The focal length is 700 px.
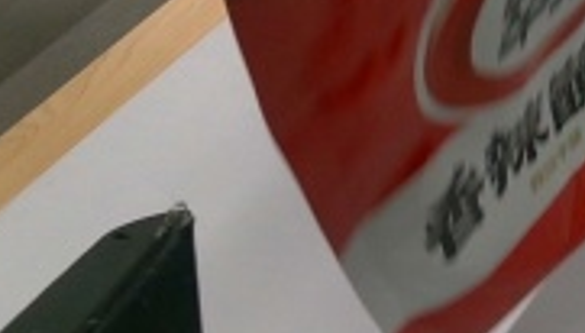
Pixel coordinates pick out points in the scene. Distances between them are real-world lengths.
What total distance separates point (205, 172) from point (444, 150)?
0.837ft

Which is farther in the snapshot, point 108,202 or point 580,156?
point 108,202

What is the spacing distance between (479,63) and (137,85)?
0.38 meters

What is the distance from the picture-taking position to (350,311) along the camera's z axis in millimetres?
317

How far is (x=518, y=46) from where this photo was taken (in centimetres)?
16.3

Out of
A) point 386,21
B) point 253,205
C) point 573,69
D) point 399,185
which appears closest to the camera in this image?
point 386,21

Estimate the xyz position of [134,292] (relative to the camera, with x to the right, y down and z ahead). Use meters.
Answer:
(-0.017, 0.014, 0.080)

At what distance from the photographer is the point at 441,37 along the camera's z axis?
5.62 inches

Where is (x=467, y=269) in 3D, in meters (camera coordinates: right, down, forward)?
(0.049, 0.029, 0.192)

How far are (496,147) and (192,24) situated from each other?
38.7 cm

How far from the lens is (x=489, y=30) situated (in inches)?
6.00

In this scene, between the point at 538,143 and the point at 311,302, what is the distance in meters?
0.17

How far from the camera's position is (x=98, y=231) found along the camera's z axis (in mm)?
400

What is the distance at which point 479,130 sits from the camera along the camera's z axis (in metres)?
0.17

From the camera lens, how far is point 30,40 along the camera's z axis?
1.71 m

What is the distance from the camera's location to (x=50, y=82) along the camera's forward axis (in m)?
1.59

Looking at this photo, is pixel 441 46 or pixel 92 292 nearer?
pixel 92 292
